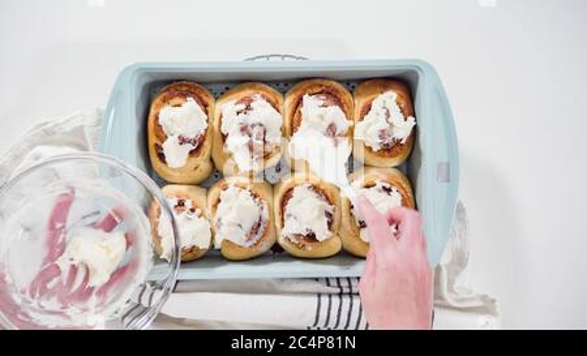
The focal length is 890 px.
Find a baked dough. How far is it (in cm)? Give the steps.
Position in the image: (158, 136)
Edge pixels: (180, 82), (183, 183)
Size in pixels = √((183 - 180)² + (183 - 82)²) = 101 px
True size ≈ 11.3 cm
Depth = focal length × true size / size in pixels = 890 × 11.3 / 101 = 99.6 cm
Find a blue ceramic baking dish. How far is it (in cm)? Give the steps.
Position in the image: (282, 76)
Edge pixels: (105, 118), (457, 170)
Size in pixels = √((457 - 105)² + (170 - 118)²) = 356 px
True size ≈ 39.1 cm
Depth = focal length × true size / size in pixels = 890 × 39.1 / 356 = 97.8 cm
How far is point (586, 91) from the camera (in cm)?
112.6
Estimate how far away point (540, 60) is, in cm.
112.4
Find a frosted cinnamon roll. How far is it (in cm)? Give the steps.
Position in the image: (181, 133)
Edge pixels: (180, 181), (181, 82)
Size in pixels = √((181 - 180)² + (181 - 82)²) = 99 px
True size ≈ 11.1 cm
Depth = focal length × true size / size in pixels = 890 × 11.1 / 99 = 99.8 cm
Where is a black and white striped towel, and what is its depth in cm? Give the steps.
Position in the image: (318, 300)
Edge pixels: (125, 318), (493, 300)
Size in pixels = √((493 - 125)² + (318 - 300)²) = 368 px
True size ≈ 42.1 cm
Depth = focal length × true size / size in pixels = 890 × 42.1 / 368 = 101.8 cm
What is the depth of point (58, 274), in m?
0.88
